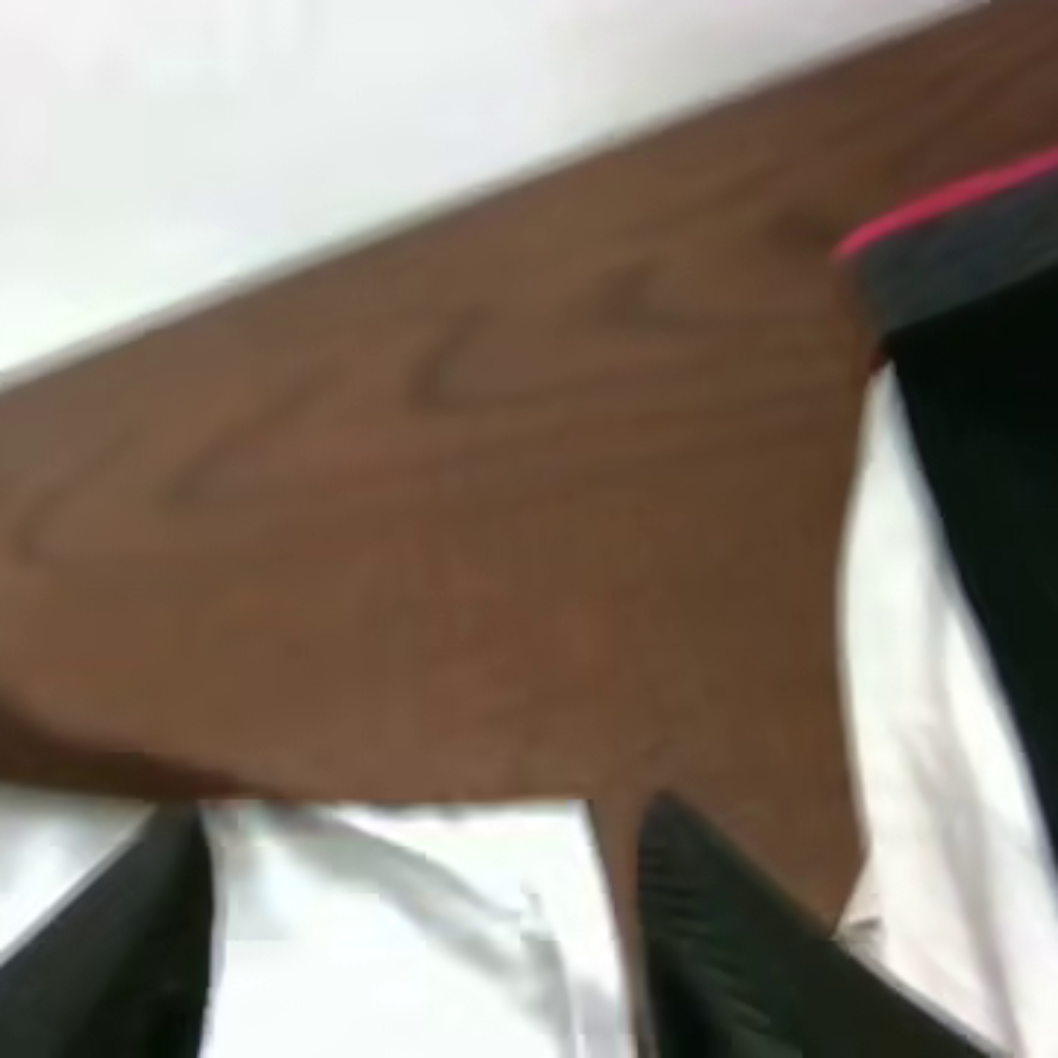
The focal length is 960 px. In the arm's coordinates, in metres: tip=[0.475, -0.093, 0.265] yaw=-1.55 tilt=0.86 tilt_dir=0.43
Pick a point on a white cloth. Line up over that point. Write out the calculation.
White cloth: at (971, 938)
Where the gripper would land: (751, 866)
Error right in the image ~ 0.063 m
Error up in the image ~ -0.020 m
Image right, in the arm's axes = (cos(yaw), sin(yaw)) = (cos(-1.55), sin(-1.55)) = (0.021, -1.000)
Image up, in the arm's axes = (-sin(yaw), cos(yaw)) = (1.000, 0.021)
Move = error right * image right + error up * image up = 0.063 * (0.021, -1.000) + (-0.020) * (1.000, 0.021) = (-0.019, -0.063) m
Goal = tip + move = (0.475, -0.093) + (-0.019, -0.063) = (0.456, -0.156) m
Distance to move = sqrt((-0.019)**2 + (-0.063)**2) = 0.066 m
Lined up before moving (within 0.02 m)? 0.066 >= 0.02, so no
